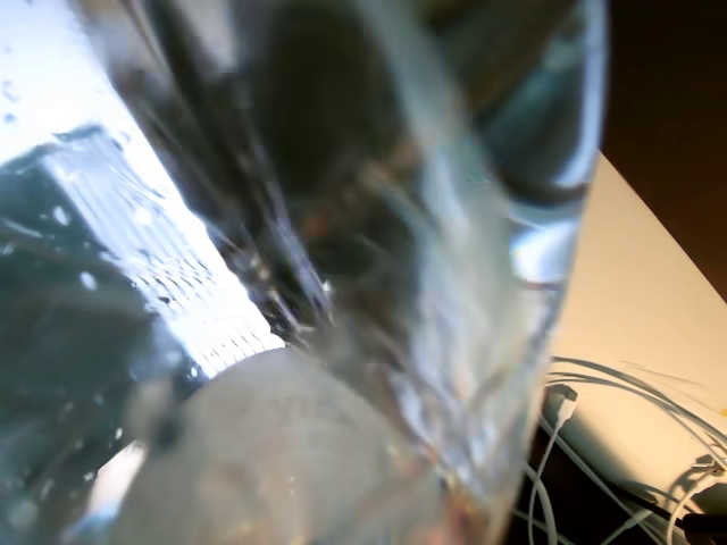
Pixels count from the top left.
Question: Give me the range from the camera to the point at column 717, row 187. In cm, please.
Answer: Depth: 16.2 centimeters.

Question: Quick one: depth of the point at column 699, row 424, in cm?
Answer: Maybe 21.5 centimeters.

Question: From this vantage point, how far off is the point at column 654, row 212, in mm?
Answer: 182 millimeters, roughly.

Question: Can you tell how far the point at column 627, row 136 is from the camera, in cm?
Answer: The point at column 627, row 136 sits about 17.6 centimeters away.

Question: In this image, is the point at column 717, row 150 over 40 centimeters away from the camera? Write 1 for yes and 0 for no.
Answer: 0

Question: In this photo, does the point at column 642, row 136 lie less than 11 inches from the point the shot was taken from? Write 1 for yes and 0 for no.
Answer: 1

